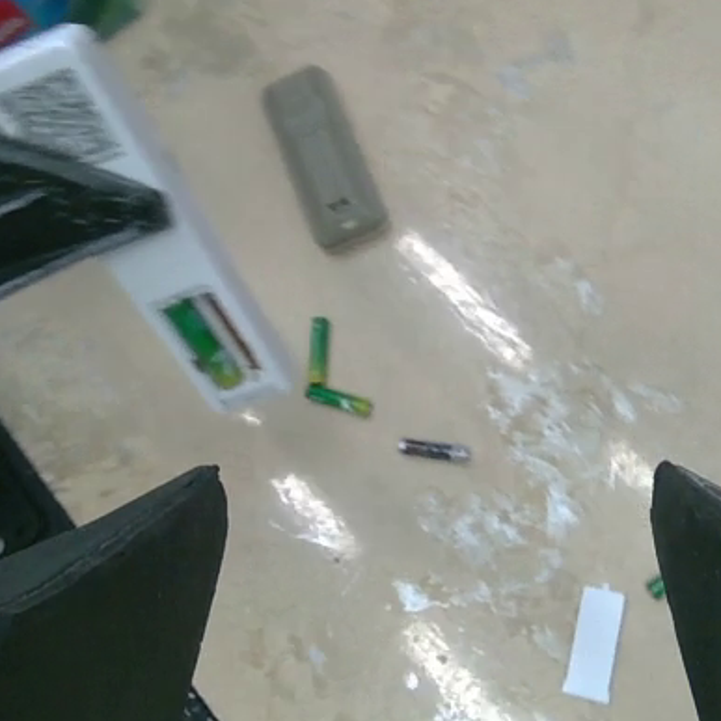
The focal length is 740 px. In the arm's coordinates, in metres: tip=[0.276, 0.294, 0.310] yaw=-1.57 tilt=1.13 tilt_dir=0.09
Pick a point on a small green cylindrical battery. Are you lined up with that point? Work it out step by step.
Small green cylindrical battery: at (319, 340)
Going straight down, the gripper lands at: (534, 544)
Error right in the image: about -0.133 m
Error up in the image: about 0.129 m
Image right, in the arm's axes = (cos(yaw), sin(yaw)) = (cos(-1.57), sin(-1.57)) = (0.001, -1.000)
Image up, in the arm's axes = (-sin(yaw), cos(yaw)) = (1.000, 0.001)
Move = error right * image right + error up * image up = -0.133 * (0.001, -1.000) + 0.129 * (1.000, 0.001) = (0.129, 0.133) m
Target = tip + move = (0.276, 0.294) + (0.129, 0.133) = (0.405, 0.427) m
Distance to move = sqrt(0.129^2 + 0.133^2) = 0.185 m
Lined up (within 0.02 m)? 0.185 >= 0.02, so no
